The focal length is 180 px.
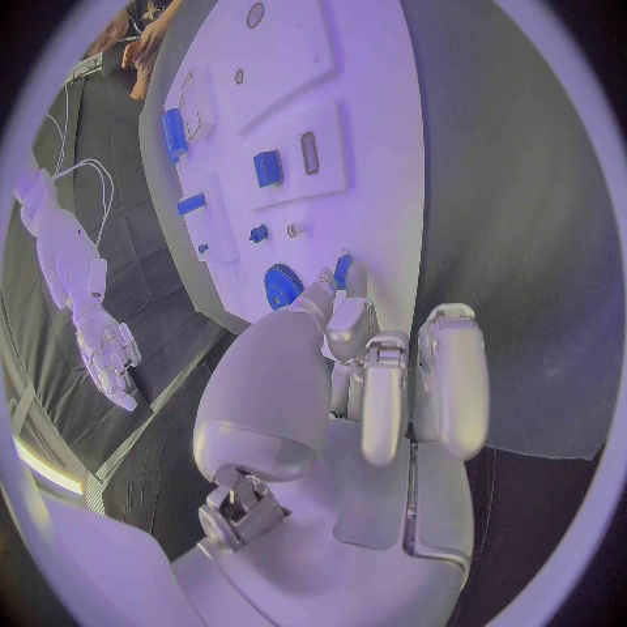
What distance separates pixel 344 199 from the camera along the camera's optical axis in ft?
0.385

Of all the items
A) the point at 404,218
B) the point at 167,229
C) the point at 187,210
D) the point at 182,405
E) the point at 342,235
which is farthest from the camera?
the point at 182,405

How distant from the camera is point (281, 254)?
18.6 centimetres

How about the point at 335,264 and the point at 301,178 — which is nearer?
the point at 301,178

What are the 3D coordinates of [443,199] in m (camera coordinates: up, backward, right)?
(0.059, -0.084, 0.080)

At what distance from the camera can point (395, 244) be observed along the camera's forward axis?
4.49 inches

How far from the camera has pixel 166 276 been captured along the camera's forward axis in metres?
0.829

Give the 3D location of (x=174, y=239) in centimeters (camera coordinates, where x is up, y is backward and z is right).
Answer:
(18.9, -41.7, -43.2)

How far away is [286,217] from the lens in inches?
6.11

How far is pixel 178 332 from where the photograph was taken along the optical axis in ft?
3.367

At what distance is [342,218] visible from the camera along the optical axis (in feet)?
0.415

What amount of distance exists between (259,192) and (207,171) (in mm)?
115

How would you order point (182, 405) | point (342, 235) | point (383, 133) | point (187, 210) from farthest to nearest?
point (182, 405), point (187, 210), point (342, 235), point (383, 133)

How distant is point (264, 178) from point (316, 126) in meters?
0.050

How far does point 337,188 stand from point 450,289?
101mm

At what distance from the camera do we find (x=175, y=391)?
2.985 feet

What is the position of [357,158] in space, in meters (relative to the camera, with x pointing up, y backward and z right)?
(0.084, -0.097, 0.027)

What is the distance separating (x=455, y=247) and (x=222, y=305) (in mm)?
438

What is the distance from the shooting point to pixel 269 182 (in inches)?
4.70

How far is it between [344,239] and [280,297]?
3.62 inches

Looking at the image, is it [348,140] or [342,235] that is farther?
[342,235]

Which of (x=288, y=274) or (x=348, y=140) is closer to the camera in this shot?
(x=348, y=140)
